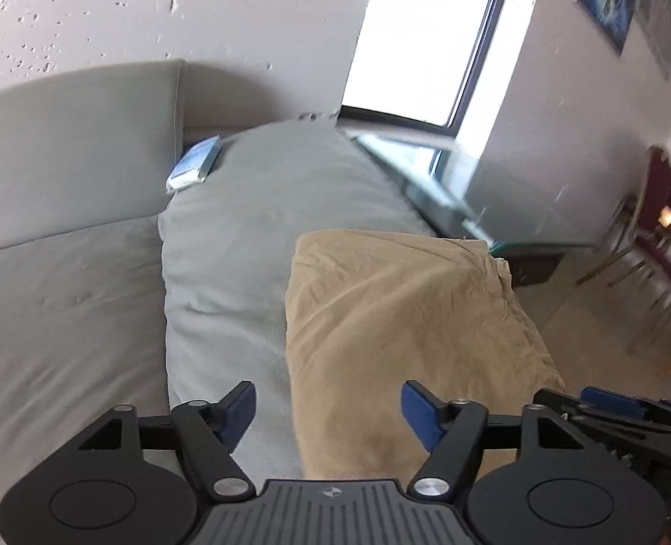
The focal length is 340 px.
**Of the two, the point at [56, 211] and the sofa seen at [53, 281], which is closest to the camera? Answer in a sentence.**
Of the point at [56, 211] and the sofa seen at [53, 281], nearest the camera position is the sofa seen at [53, 281].

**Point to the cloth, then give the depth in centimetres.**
[403, 313], 21.9 cm

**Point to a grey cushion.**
[237, 240]

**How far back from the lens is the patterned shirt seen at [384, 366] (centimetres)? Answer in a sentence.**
This photo doesn't show any patterned shirt.

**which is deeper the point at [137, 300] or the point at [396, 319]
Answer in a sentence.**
Between the point at [396, 319] and the point at [137, 300], the one that lies farther from the camera is the point at [137, 300].

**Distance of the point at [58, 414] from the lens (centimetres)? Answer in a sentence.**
The camera is separated from the point at [58, 414] by 20.6 cm.

